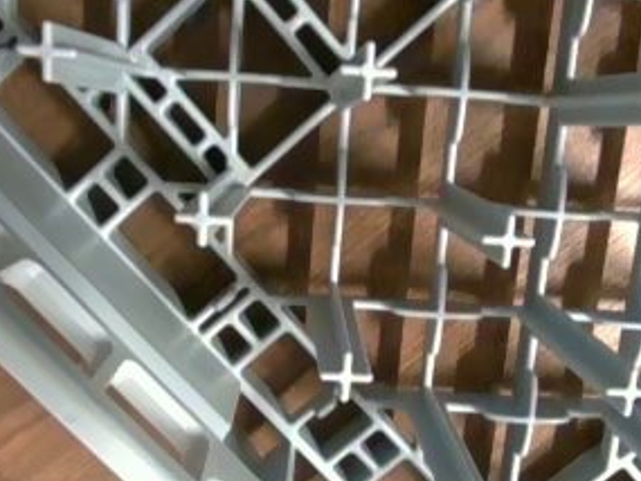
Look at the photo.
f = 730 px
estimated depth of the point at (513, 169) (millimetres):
271
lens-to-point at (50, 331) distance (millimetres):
214
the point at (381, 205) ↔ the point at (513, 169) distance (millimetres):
52
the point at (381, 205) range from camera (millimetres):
264
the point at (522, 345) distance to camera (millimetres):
272
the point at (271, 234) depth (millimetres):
272
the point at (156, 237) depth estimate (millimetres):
268
